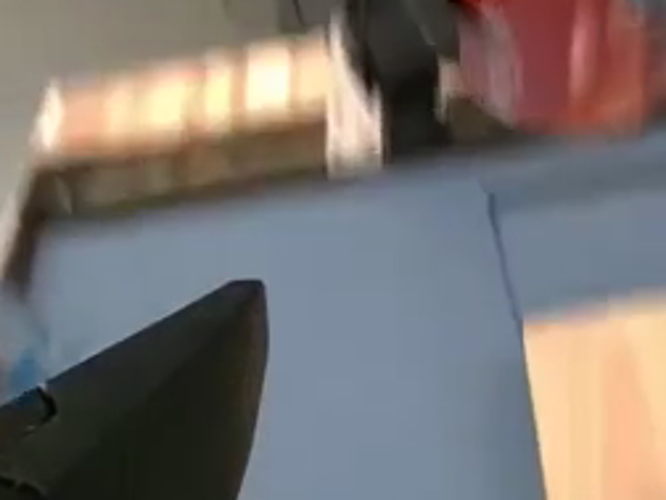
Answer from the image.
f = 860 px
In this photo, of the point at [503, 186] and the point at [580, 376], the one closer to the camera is the point at [580, 376].
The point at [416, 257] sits 71.2 cm from the camera.
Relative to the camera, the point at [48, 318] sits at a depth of 75.4 cm.
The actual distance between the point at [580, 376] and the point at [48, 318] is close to 44.2 cm.
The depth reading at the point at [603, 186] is 70.1 cm.
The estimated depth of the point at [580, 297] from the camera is 64.4 cm.
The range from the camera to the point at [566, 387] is 55.7 cm.
